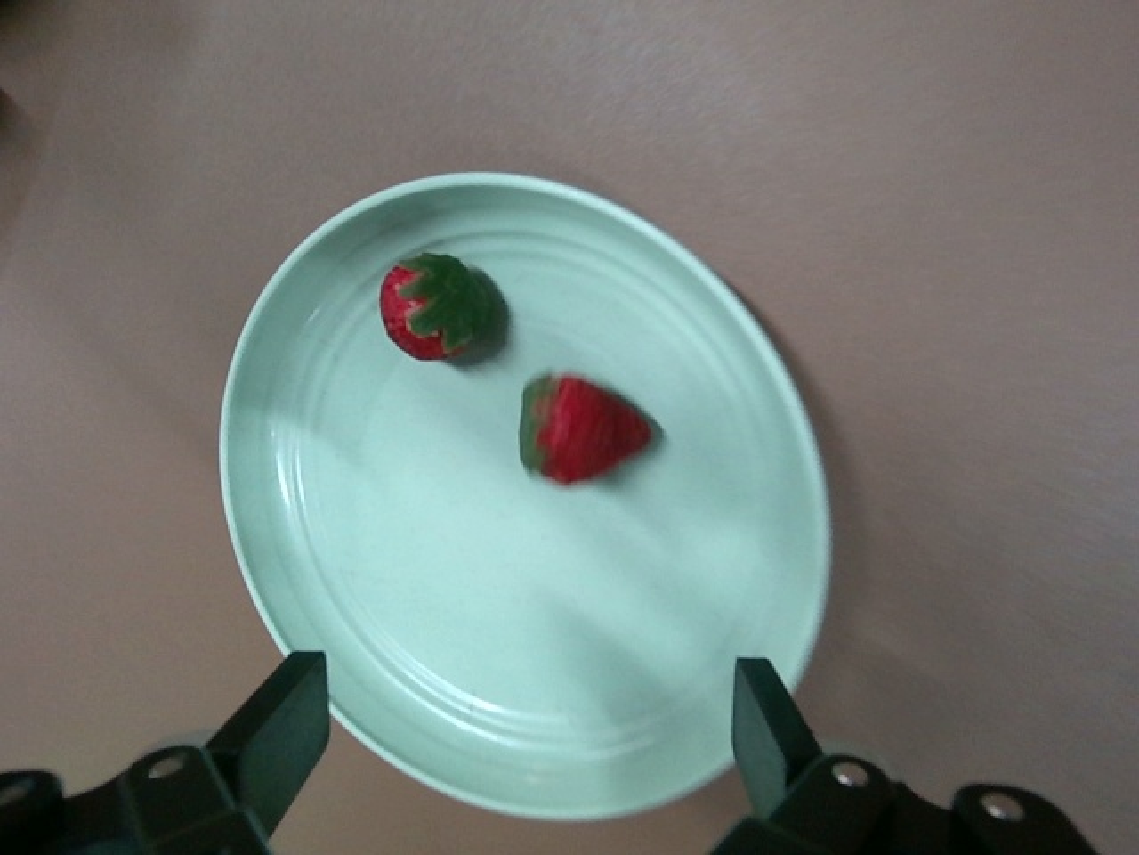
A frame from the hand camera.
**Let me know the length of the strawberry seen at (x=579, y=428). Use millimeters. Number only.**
39

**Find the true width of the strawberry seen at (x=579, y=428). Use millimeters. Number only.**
27

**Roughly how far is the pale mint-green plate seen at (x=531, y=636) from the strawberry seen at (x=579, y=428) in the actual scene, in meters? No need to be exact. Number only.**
0.09

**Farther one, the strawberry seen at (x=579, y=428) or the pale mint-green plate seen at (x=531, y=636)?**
pale mint-green plate

